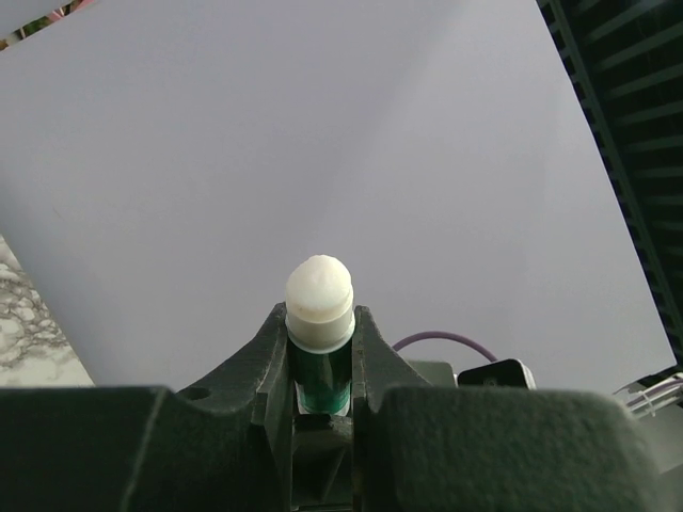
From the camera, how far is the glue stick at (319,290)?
Depth: 4.3 in.

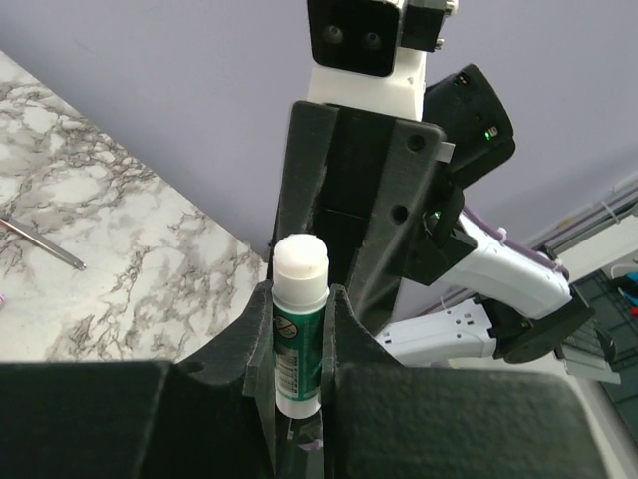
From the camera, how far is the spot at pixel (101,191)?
Depth: 22.5 in.

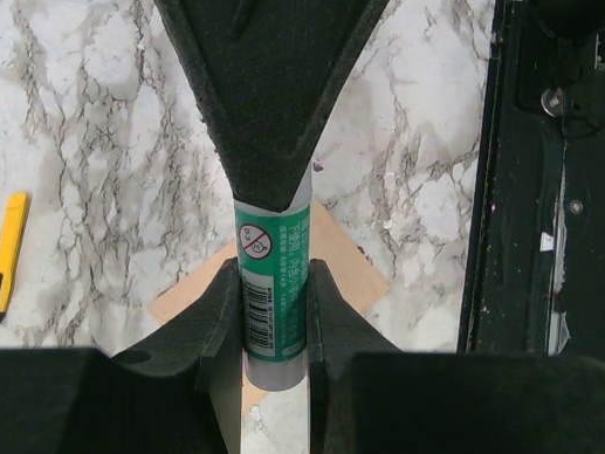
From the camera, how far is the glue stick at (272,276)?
Depth: 4.6 in.

